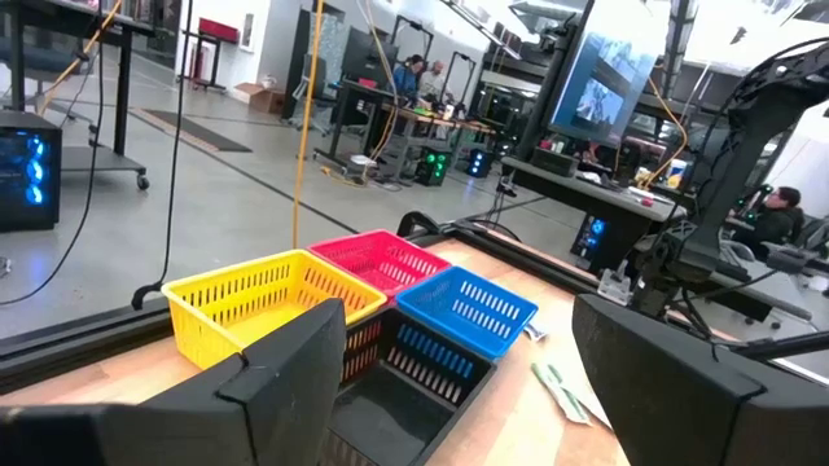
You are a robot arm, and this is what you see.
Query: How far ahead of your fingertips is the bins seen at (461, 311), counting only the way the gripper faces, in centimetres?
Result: Close to 35.6 cm.
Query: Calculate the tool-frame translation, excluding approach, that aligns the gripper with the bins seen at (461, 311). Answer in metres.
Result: Move 0.042 m right and 0.204 m down.
